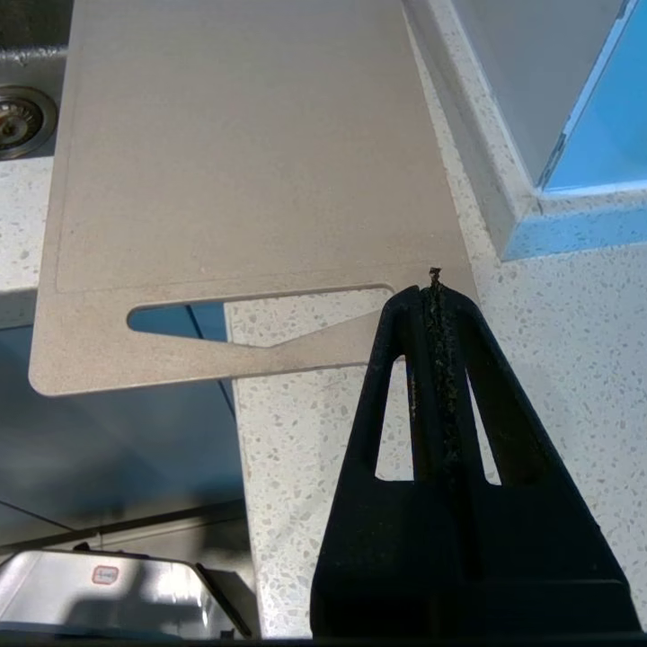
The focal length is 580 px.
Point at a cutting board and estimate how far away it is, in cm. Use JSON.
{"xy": [249, 178], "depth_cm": 34.6}
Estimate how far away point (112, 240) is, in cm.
32.1
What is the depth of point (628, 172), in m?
0.307
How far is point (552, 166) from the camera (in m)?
0.289
